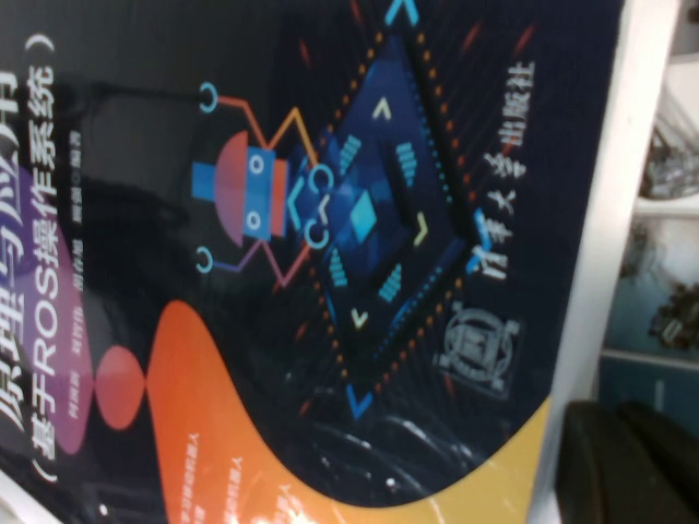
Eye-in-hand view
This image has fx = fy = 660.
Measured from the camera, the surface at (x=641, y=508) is 0.08 meters away.
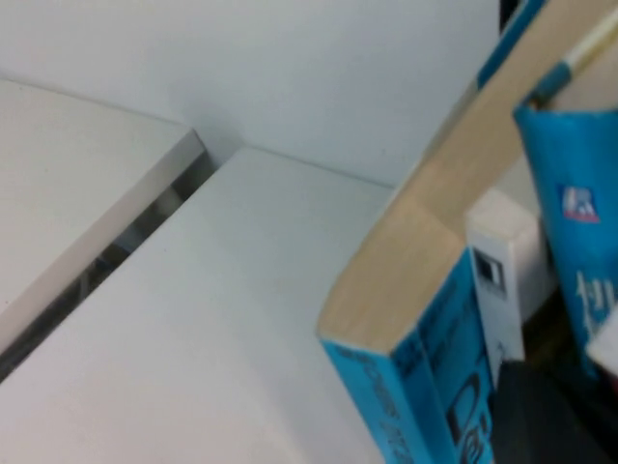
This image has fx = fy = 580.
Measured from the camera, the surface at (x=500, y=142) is 0.15 meters away.
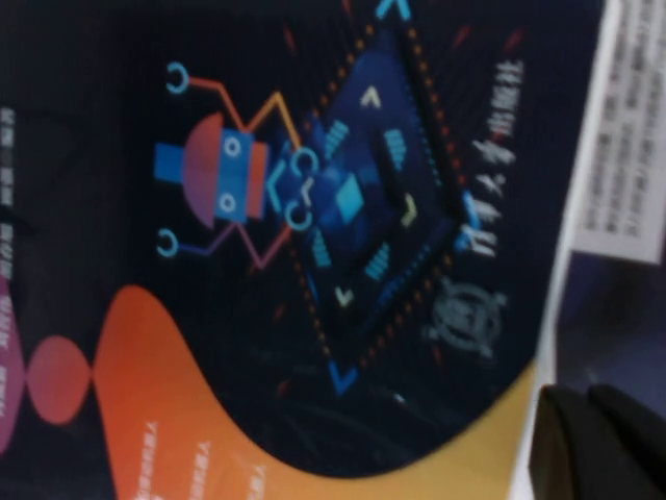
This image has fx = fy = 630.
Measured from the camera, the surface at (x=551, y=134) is 0.12 meters away.
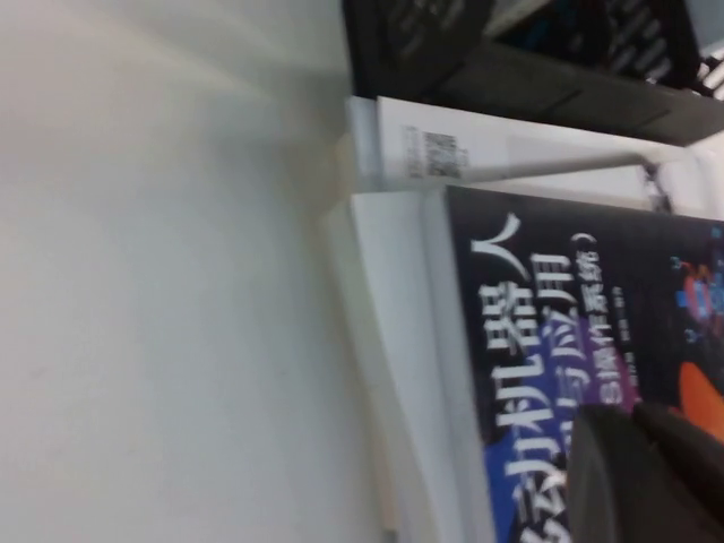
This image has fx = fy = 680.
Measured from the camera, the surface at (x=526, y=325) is 0.29 meters away.
